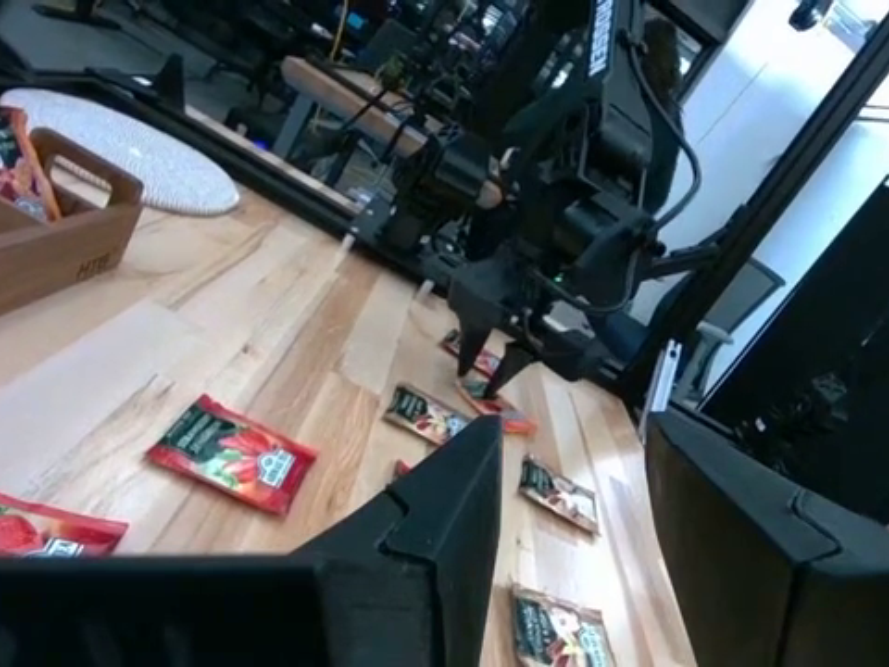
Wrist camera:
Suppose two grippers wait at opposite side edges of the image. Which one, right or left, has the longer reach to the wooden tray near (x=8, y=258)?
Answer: right
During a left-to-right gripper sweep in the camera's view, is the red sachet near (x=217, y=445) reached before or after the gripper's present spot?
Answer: before
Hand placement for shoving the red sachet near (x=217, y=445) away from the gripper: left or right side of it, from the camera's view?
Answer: right
